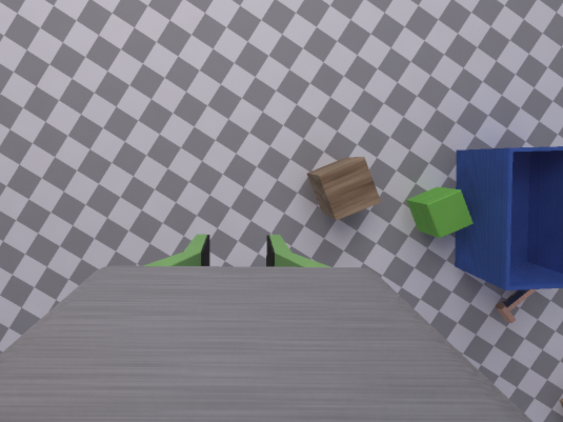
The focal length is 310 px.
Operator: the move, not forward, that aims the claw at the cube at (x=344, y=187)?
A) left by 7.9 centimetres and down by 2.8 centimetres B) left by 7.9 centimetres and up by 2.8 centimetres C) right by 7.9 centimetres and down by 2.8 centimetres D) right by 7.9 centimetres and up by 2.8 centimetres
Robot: D)
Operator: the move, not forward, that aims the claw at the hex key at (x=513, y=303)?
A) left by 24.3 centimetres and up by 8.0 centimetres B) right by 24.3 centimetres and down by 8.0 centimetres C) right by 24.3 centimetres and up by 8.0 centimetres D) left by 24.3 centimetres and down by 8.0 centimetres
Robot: B)
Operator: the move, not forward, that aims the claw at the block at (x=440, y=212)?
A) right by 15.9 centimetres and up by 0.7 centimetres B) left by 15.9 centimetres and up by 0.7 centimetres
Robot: A)
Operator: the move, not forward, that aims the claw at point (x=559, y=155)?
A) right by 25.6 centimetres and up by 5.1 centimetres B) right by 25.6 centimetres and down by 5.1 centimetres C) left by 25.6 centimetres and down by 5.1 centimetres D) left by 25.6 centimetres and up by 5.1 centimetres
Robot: A)
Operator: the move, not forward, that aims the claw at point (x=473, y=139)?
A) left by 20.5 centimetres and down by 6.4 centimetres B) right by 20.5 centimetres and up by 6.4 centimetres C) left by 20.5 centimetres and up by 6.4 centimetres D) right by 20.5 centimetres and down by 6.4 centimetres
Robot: B)
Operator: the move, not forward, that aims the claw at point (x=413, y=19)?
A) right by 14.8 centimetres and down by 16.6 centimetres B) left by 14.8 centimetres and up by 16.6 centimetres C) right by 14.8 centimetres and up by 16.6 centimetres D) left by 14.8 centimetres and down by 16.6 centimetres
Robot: C)
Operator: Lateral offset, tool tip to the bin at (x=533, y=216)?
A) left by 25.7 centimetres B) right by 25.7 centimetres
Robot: B)
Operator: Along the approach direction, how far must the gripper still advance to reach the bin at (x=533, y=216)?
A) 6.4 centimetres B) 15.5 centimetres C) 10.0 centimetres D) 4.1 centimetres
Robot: C)
